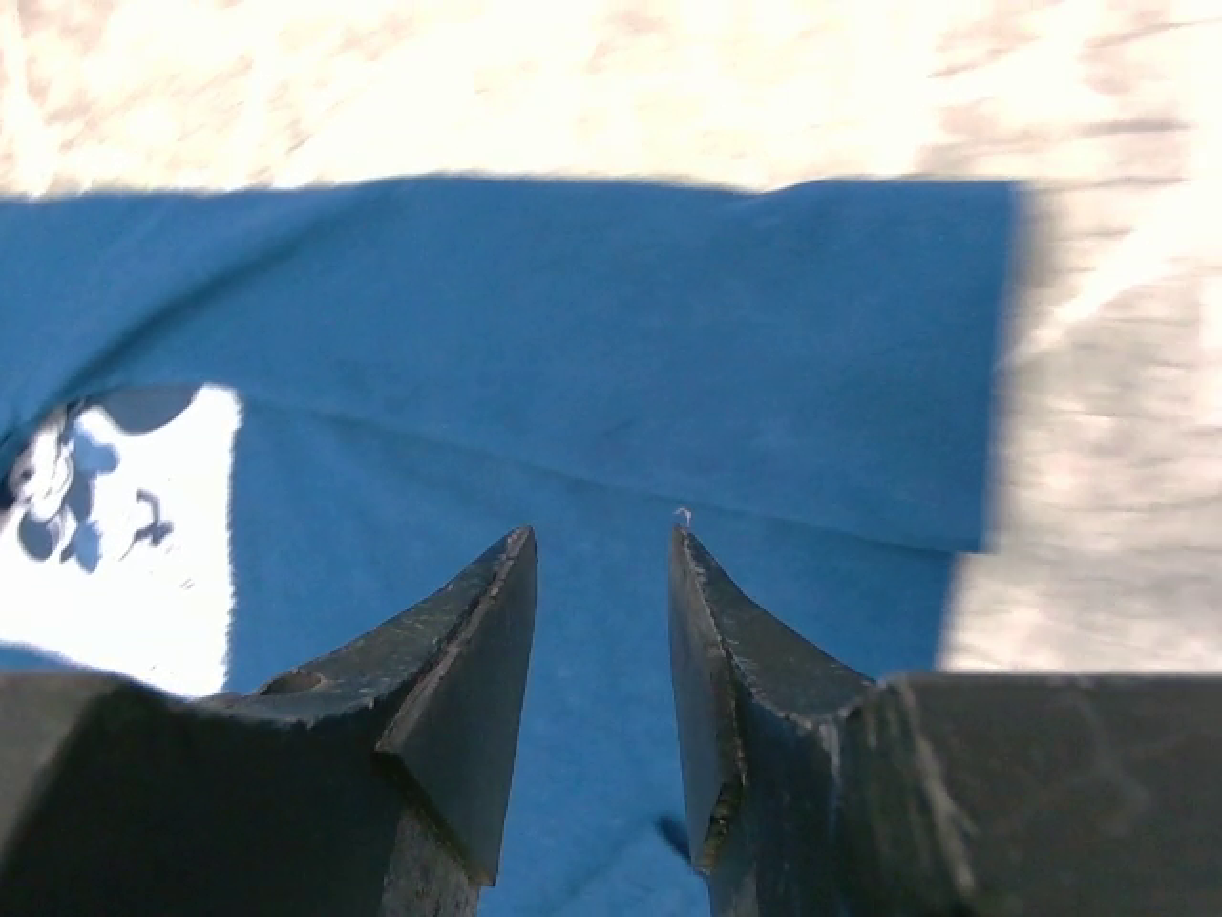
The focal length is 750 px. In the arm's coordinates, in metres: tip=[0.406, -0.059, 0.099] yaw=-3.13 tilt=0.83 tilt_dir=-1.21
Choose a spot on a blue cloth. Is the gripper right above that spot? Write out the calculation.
Blue cloth: at (464, 358)
Going straight down, the gripper lands at: (703, 491)
Offset right in the picture ≈ -0.081 m
Offset up in the picture ≈ 0.039 m
Picture right, in the arm's axes = (cos(yaw), sin(yaw)) = (cos(-3.13), sin(-3.13)) = (-1.000, -0.012)
Picture up, in the arm's axes = (-sin(yaw), cos(yaw)) = (0.012, -1.000)
Move = offset right * picture right + offset up * picture up = -0.081 * (-1.000, -0.012) + 0.039 * (0.012, -1.000) = (0.081, -0.038) m
Goal = tip + move = (0.406, -0.059) + (0.081, -0.038) = (0.487, -0.097) m
Distance to move = sqrt(0.081^2 + (-0.038)^2) = 0.089 m
Lined up (within 0.02 m)? 0.089 >= 0.02, so no
